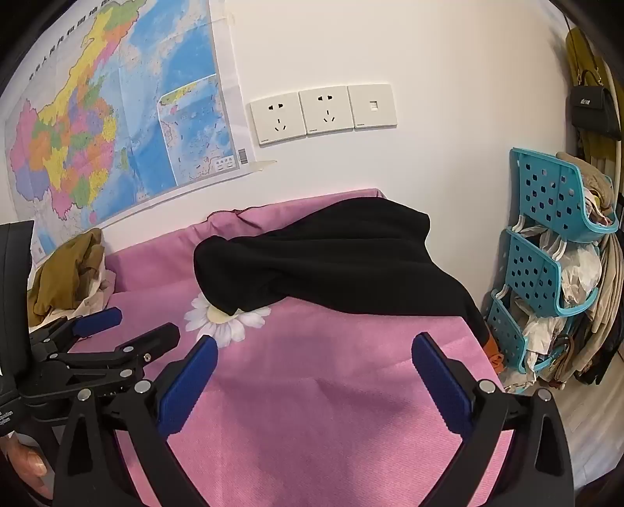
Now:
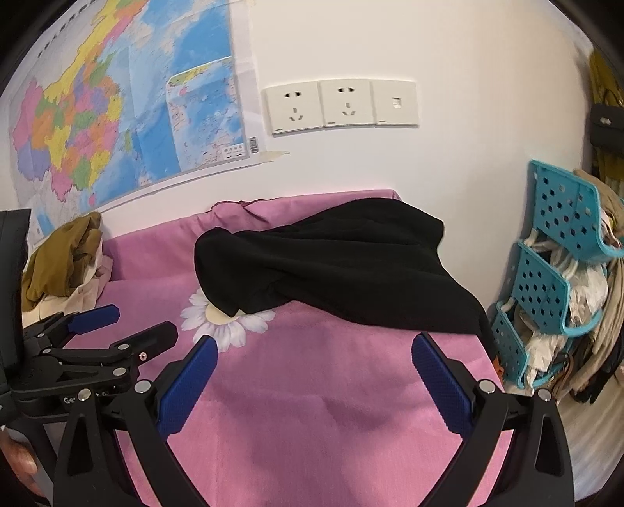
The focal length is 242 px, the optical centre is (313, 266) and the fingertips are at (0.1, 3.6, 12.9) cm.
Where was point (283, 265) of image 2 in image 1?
[276, 265]
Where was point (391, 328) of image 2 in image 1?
[380, 315]
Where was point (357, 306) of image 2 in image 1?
[349, 298]
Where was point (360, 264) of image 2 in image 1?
[349, 259]
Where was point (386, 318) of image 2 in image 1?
[375, 307]
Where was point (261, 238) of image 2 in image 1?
[256, 242]
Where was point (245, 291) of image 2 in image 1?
[243, 291]
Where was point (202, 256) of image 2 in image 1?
[201, 262]
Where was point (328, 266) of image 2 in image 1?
[318, 263]
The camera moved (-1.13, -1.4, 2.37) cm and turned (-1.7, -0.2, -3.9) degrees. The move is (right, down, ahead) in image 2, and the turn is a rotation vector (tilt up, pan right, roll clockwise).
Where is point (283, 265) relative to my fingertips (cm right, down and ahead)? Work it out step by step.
Match in image 1: (276, 265)
Lens distortion: small
With the camera's turn undone = (276, 265) rotated by (1.7, 0.2, 3.9) degrees = (277, 255)
Shift in y = 255 - 265 = -10 px
Pixels from centre = 255 - 266 = -11 px
Depth = (focal length * move down - pixels from centre * move ahead) / shift = (242 * (-1.4) - (-11) * 2.37) / (-10) = (-338.8 - (-26.07)) / (-10) = -312.73 / (-10) = 31.3 cm
Right of the camera: about -4.0 cm
Down from the camera: about 0.0 cm
From the fingertips = (right, down, depth) - fingertips = (-4.0, 0.0, 31.3) - (0.1, 3.6, 12.9) = (-4.1, -3.6, 18.4) cm
Is that point where the fingertips would close? no
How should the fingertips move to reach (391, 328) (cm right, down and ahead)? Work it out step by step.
Match in image 1: (380, 315)
Lens distortion: too large to triangulate
Estimated depth: about 25.6 cm
Right of the camera: about 8.7 cm
Down from the camera: about 7.1 cm
From the fingertips = (right, down, depth) - fingertips = (8.7, 7.1, 25.6) - (0.1, 3.6, 12.9) = (8.6, 3.5, 12.7) cm
Is that point where the fingertips would close? no
